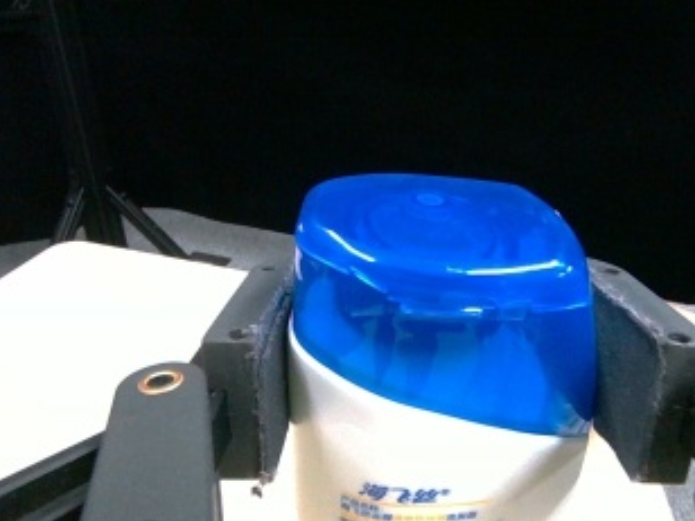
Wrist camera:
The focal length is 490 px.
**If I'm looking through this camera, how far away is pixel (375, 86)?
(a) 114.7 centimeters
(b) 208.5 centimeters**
a

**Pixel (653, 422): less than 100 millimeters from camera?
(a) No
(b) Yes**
b

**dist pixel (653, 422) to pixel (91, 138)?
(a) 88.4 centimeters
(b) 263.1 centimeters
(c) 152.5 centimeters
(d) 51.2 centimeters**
c

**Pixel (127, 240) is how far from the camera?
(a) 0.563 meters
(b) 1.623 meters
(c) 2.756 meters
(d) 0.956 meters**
b

